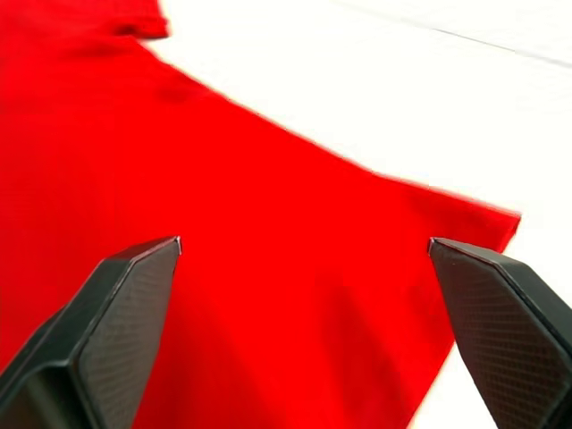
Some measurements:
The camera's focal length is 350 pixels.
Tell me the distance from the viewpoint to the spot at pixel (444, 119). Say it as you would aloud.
twenty-two centimetres

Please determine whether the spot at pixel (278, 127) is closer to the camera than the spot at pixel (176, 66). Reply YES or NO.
YES

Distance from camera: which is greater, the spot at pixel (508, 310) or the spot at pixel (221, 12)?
the spot at pixel (221, 12)

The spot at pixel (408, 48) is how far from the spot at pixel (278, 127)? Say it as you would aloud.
thirteen centimetres

